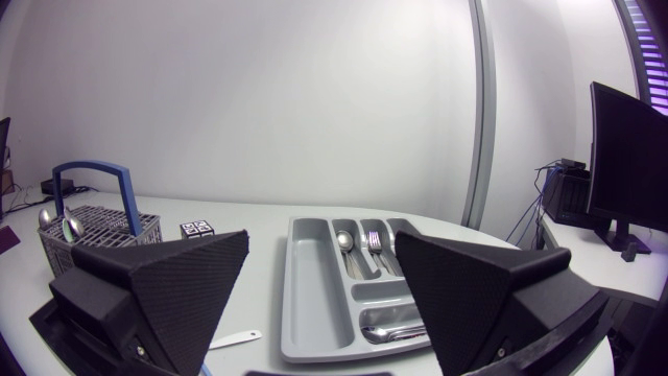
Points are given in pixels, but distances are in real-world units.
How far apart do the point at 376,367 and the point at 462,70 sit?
100.6cm

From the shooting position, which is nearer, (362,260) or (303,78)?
(362,260)

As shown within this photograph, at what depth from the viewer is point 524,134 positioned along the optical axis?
2.810 feet

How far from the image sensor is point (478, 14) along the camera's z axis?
0.503 metres

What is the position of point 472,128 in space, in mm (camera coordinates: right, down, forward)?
(613, -195, 836)

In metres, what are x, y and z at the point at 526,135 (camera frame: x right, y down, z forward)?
(1.016, -0.205, 0.859)

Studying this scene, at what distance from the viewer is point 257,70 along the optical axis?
0.711m

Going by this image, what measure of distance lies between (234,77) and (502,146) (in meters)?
1.136

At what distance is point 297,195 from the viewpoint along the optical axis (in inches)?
32.05

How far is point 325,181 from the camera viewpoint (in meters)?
0.814

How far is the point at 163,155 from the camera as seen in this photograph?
72.8 centimetres

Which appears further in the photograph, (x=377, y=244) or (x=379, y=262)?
(x=377, y=244)

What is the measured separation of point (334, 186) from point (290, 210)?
6.99 inches

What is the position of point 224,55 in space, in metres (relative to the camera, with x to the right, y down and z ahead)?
(-0.339, -0.410, 0.685)

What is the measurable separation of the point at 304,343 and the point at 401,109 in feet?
2.516

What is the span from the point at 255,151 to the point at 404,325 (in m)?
0.670

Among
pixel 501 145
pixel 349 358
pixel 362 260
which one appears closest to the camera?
pixel 349 358

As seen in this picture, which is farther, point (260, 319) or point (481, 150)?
point (481, 150)

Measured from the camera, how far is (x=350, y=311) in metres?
0.260

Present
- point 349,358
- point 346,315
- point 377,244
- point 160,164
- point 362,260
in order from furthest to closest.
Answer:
point 160,164
point 377,244
point 362,260
point 346,315
point 349,358

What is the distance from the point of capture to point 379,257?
1.538 ft

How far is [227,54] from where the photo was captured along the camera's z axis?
2.250 feet

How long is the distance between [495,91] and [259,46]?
0.770m
